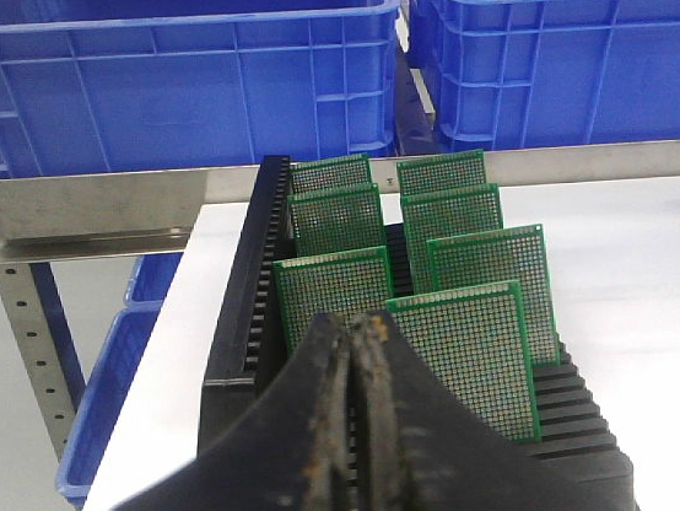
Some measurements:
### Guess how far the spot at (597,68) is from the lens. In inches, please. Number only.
21.5

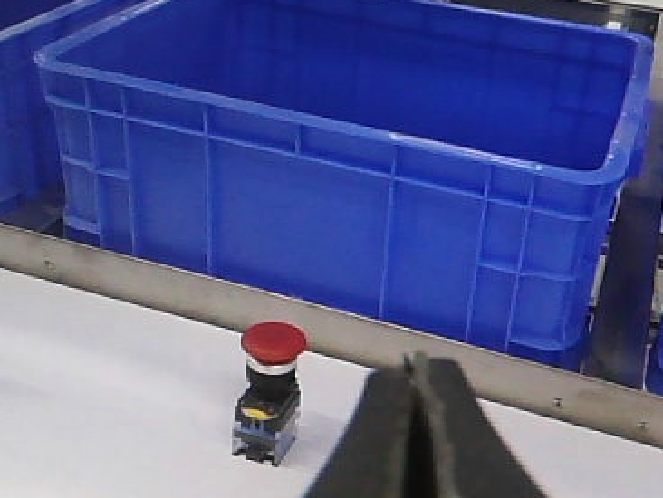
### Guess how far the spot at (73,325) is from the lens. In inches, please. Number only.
26.6

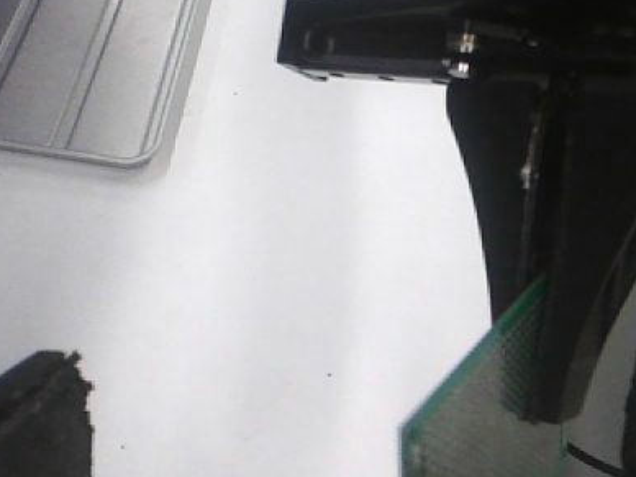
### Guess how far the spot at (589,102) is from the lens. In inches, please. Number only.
5.9

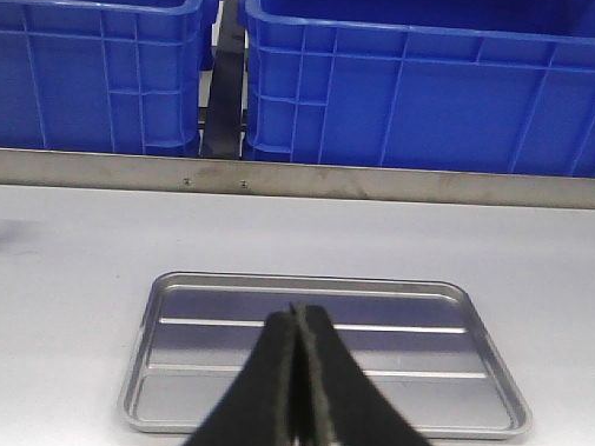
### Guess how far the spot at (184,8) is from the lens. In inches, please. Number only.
19.5

